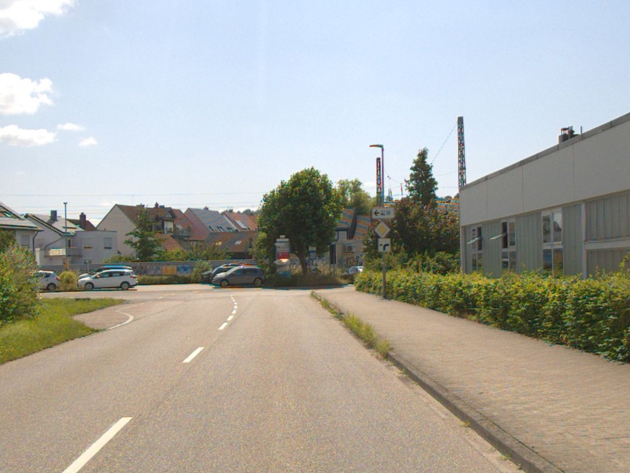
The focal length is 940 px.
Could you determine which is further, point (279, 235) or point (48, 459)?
point (279, 235)

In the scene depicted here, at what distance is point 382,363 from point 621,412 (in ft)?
23.0

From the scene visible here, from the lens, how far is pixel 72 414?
10.3 metres

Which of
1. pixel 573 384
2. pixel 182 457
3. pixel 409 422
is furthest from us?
pixel 573 384

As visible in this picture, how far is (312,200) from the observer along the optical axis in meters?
74.8

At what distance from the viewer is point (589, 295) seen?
1478cm

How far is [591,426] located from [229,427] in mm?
3399

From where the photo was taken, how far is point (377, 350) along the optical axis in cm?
1802

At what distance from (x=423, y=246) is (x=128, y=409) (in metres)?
46.1

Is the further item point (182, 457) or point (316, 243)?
point (316, 243)

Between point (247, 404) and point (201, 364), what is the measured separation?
462 centimetres

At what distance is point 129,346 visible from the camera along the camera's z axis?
791 inches

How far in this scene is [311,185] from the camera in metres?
75.6

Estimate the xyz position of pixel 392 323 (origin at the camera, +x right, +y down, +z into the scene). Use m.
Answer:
(1.98, 2.11, 23.78)

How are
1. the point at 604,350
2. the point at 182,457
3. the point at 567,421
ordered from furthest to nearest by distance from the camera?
the point at 604,350
the point at 567,421
the point at 182,457

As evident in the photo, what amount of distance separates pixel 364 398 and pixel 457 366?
2501mm

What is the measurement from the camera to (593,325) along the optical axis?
1459cm

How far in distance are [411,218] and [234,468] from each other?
160 ft

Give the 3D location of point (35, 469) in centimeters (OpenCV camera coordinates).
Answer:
(-222, 176, 737)

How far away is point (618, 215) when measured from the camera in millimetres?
21427

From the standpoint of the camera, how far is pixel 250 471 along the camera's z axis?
706 centimetres

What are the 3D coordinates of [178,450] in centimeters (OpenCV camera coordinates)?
(-119, 177, 812)
